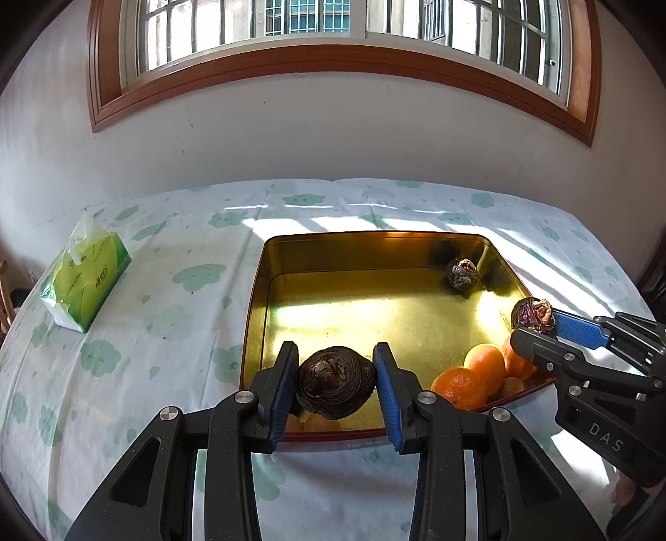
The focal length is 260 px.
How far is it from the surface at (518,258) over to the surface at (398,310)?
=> approximately 0.23 m
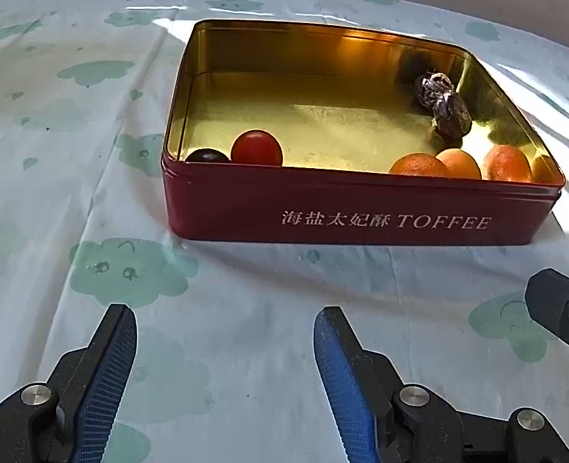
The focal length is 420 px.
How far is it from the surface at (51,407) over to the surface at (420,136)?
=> approximately 0.30 m
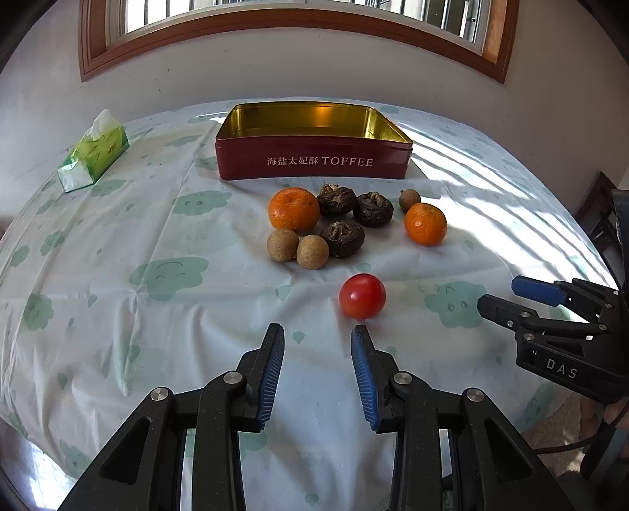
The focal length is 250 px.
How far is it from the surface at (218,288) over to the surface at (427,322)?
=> approximately 0.15 m
